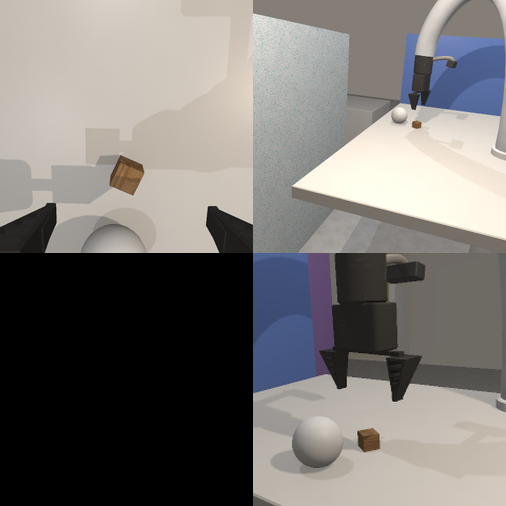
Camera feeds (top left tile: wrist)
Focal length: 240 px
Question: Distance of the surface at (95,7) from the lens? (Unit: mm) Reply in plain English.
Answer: The z-distance from the camera to the surface at (95,7) is 222mm.

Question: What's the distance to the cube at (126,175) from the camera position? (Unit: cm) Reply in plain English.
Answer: The cube at (126,175) is at a depth of 22.9cm.

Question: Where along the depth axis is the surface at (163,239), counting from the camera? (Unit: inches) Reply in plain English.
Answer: The range from the camera to the surface at (163,239) is 10.7in.

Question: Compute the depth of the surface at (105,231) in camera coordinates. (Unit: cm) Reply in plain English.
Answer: The range from the camera to the surface at (105,231) is 23.1cm.

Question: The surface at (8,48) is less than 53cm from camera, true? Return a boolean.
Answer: True

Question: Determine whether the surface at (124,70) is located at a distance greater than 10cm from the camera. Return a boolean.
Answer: True

